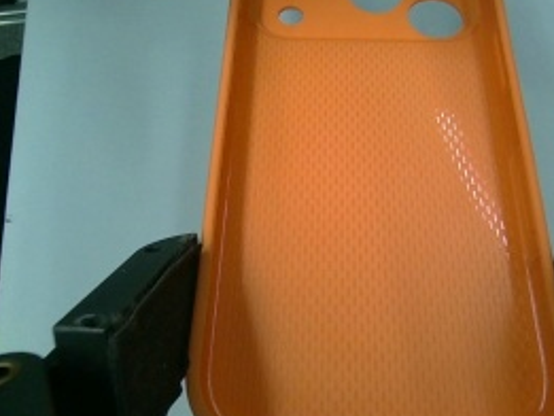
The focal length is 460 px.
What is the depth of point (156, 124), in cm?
21.0
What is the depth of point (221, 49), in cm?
22.7
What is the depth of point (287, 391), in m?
0.086
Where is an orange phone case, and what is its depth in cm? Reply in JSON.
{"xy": [378, 236], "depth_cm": 9.8}
